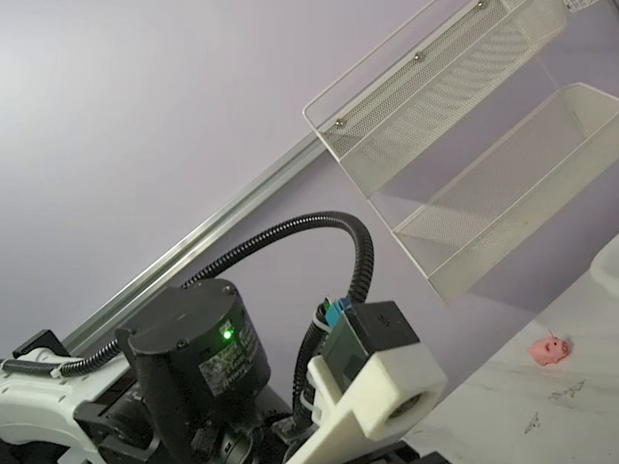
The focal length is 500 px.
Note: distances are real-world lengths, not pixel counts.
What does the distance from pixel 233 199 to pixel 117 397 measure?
1.228 feet

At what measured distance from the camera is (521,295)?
0.740m

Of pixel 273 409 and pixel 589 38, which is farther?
pixel 589 38

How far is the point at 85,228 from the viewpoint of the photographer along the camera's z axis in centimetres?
75.2

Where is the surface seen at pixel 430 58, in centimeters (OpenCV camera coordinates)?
(17.3, -22.8, 67.5)

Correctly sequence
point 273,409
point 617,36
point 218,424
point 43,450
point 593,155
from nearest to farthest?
point 218,424
point 273,409
point 43,450
point 593,155
point 617,36

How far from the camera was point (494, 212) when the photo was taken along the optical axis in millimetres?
690

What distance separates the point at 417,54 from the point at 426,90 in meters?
0.148

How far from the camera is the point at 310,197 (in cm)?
72.7

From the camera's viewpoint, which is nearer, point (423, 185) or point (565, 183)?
point (565, 183)

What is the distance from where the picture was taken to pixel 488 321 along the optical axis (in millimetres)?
748

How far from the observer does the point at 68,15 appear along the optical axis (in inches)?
28.09

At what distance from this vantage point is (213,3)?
0.704m

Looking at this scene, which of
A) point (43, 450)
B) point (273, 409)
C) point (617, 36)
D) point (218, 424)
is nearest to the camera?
point (218, 424)

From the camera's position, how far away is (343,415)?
0.683 feet

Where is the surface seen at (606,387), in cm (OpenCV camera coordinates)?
(32.2, 15.9, 48.5)

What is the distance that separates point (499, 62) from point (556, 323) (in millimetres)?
342

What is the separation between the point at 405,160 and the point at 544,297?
1.141ft

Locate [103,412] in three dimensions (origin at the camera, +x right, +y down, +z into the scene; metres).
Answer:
(-0.128, 0.111, 0.360)

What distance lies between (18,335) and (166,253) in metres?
0.228

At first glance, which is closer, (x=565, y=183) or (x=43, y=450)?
(x=43, y=450)

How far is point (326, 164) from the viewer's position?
0.717 meters

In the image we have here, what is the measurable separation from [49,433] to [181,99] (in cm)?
42.8
